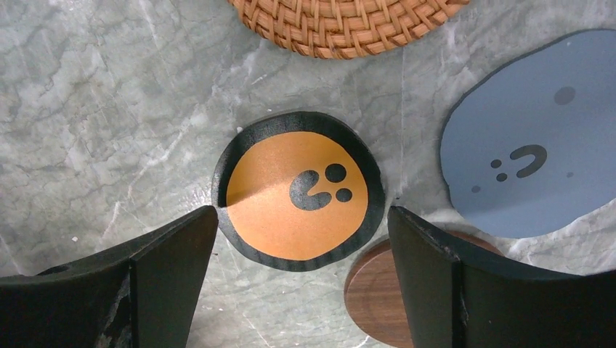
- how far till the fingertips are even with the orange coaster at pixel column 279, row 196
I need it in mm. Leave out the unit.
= 7
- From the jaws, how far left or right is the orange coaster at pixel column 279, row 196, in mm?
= left by 11
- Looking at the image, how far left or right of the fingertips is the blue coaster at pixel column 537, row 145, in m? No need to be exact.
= right by 0.10
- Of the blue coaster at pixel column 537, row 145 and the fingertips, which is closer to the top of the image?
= the blue coaster at pixel column 537, row 145
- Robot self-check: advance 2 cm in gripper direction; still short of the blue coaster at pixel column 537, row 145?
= no
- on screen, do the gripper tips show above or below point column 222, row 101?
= below
